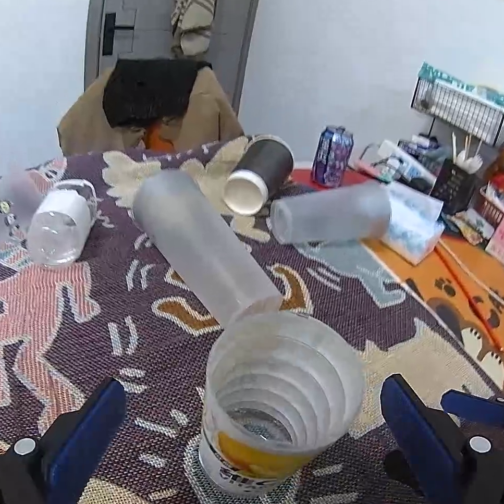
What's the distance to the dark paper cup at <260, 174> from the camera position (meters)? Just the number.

0.426

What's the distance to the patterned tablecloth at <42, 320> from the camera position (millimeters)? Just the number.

259

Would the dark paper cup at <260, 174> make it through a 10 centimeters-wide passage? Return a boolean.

true

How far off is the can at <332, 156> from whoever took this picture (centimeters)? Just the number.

54.1

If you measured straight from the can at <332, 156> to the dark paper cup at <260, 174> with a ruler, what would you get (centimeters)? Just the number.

19.8

